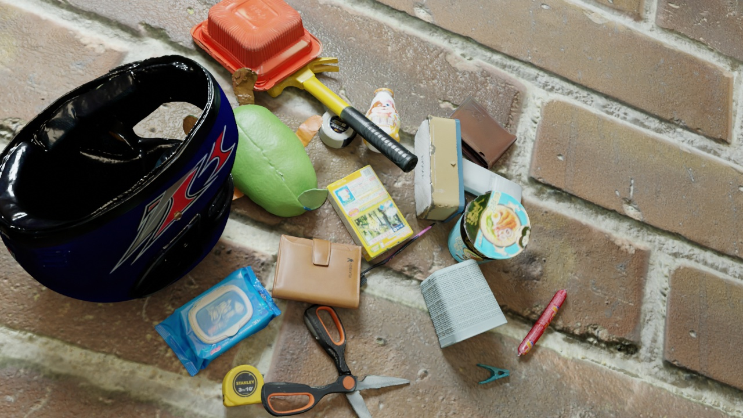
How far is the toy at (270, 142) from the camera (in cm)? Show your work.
Opposite edges: (253, 71), (253, 201)
Real size across the line of sight ≈ 20.4 cm
Size in the image = 201 − 71 = 130 px
Focal length ≈ 530 px
Depth = focal length × real size / size in the image = 530 × 20.4 / 130 = 83.2 cm
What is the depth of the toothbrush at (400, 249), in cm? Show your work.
Opposite edges: (360, 285), (434, 222)
Real size across the line of sight ≈ 16.0 cm
Size in the image = √((434 − 360)² + (285 − 222)²) = 97 px
Depth = focal length × real size / size in the image = 530 × 16.0 / 97 = 87.4 cm
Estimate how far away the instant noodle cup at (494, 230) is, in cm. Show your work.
Opposite edges: (448, 235), (530, 235)
Real size across the line of sight ≈ 13.3 cm
Size in the image = 530 − 448 = 82 px
Depth = focal length × real size / size in the image = 530 × 13.3 / 82 = 86.0 cm
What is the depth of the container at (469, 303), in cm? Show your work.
Opposite edges: (447, 266), (475, 335)
Real size across the line of sight ≈ 11.7 cm
Size in the image = √((475 − 447)² + (335 − 266)²) = 74 px
Depth = focal length × real size / size in the image = 530 × 11.7 / 74 = 83.8 cm
